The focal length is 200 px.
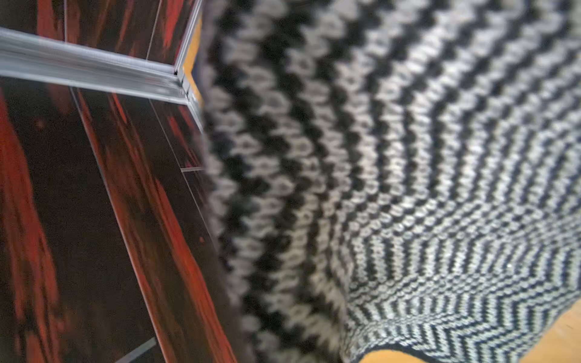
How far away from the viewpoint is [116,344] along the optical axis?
0.229 metres

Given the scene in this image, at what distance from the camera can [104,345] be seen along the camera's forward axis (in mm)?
222

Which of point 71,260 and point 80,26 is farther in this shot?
point 80,26

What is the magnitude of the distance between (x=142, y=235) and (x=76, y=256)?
0.067 metres

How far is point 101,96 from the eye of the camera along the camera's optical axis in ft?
1.149

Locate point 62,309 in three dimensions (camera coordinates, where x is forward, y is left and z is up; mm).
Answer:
(216, 249, -126)

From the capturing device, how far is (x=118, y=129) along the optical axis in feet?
1.124

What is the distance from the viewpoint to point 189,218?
35.0cm

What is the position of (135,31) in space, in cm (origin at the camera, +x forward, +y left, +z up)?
(35.1, 27.8, 24.6)

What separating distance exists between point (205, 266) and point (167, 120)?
0.283m

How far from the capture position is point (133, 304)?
0.253 metres

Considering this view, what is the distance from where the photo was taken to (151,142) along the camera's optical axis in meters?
0.370

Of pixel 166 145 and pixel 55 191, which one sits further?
pixel 166 145

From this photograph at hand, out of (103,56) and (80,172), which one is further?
(103,56)

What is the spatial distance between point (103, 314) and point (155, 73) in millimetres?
386

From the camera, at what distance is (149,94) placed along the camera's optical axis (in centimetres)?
40.9

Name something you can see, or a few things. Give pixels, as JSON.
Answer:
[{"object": "knit", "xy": [408, 188]}]

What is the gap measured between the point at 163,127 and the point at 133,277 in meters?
0.263
